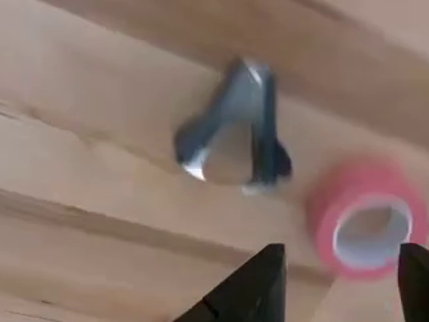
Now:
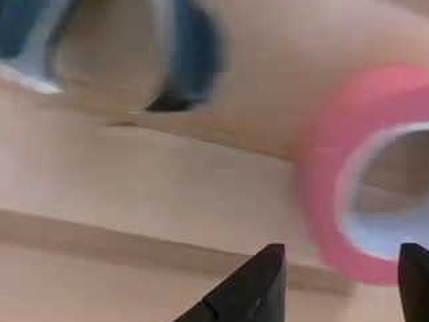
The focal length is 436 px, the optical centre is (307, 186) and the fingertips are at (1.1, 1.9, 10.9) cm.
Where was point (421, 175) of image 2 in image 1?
[377, 223]
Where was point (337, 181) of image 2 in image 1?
[335, 224]
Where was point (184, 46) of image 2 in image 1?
[267, 157]
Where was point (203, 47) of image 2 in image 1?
[278, 160]
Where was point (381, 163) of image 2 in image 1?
[358, 216]
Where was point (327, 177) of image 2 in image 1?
[329, 221]
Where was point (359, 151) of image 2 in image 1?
[343, 211]
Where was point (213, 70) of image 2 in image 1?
[285, 174]
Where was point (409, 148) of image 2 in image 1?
[371, 207]
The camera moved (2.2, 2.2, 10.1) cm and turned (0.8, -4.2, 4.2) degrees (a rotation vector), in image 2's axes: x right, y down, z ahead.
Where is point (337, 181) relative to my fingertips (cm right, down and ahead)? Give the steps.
In image 1: (335, 224)
Lens distortion: small
Without the rotation = (335, 224) rotated by (-0.8, 4.2, -4.2) degrees = (370, 227)
Shift in y = 227 − 181 = 46 px
Pixels from centre = 227 − 186 = 41 px
Depth = (focal length × move down − pixels from centre × move ahead) ÷ shift = (436 × 2.2 − 41 × 10.1) ÷ 46 = (959.2 − 414.1) ÷ 46 = 545.1 ÷ 46 = 11.8 cm
Right of the camera = (x − centre x) × depth ÷ focal length = (337 − 307) × 11.8 ÷ 436 = 0.8 cm
Down from the camera = (y − centre y) × depth ÷ focal length = (181 − 186) × 11.8 ÷ 436 = -0.1 cm
Offset = (right, down, depth) − fingertips = (0.8, -0.1, 11.8) − (1.1, 1.9, 10.9) = (-0.3, -2.0, 0.9) cm
Between the fingers? no
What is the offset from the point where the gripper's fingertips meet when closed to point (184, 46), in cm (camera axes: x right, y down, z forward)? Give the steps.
In image 1: (267, 157)
Lens distortion: small
Without the rotation = (267, 157) rotated by (-0.8, 4.2, -4.2) degrees = (297, 165)
Shift in y = 165 − 46 = 119 px
Pixels from centre = 165 − 186 = -21 px
Depth = (focal length × move down − pixels from centre × move ahead) ÷ shift = (436 × 2.2 − (-21) × 10.1) ÷ 119 = (959.2 − (-212.1)) ÷ 119 = 1171.3 ÷ 119 = 9.8 cm
Right of the camera = (x − centre x) × depth ÷ focal length = (184 − 307) × 9.8 ÷ 436 = -2.8 cm
Down from the camera = (y − centre y) × depth ÷ focal length = (46 − 186) × 9.8 ÷ 436 = -3.1 cm
Offset = (right, down, depth) − fingertips = (-2.8, -3.1, 9.8) − (1.1, 1.9, 10.9) = (-3.9, -5.0, -1.1) cm
Between the fingers? no
